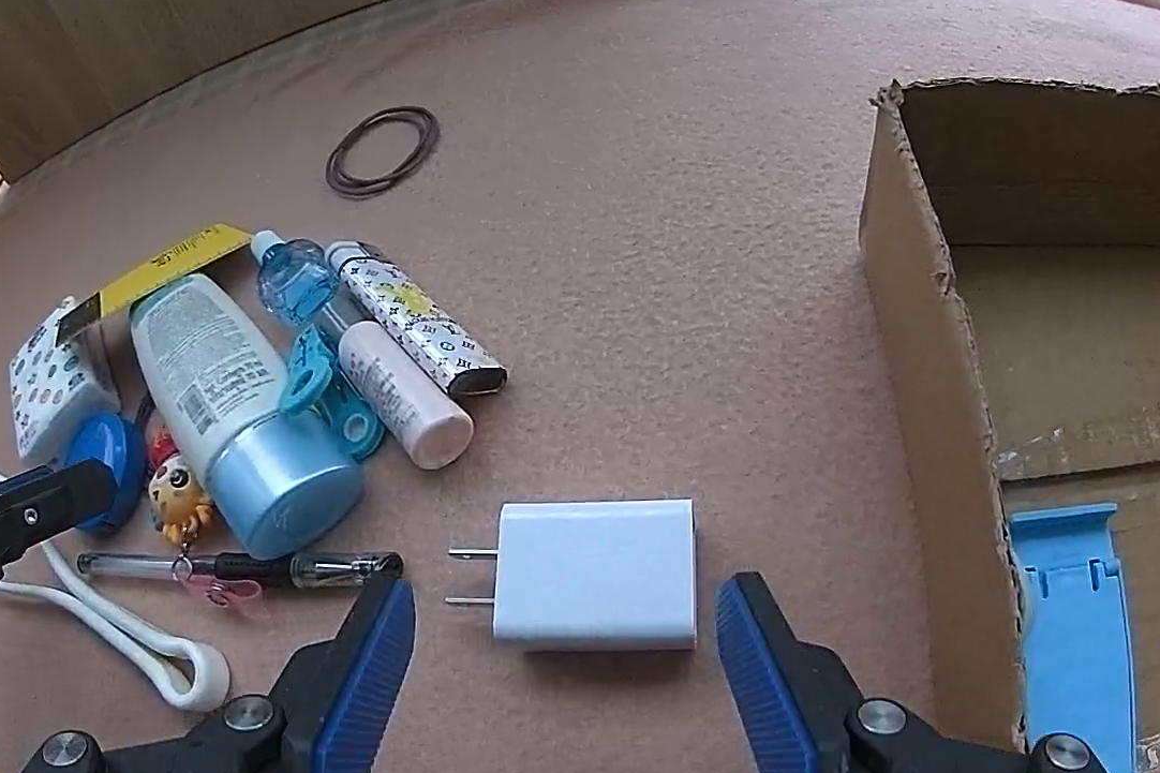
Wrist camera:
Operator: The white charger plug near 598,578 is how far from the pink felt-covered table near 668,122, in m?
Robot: 0.173 m
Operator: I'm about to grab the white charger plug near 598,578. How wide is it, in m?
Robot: 0.047 m
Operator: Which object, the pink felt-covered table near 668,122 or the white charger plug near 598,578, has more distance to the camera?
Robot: the pink felt-covered table
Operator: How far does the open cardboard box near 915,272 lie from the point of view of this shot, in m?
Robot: 0.130 m
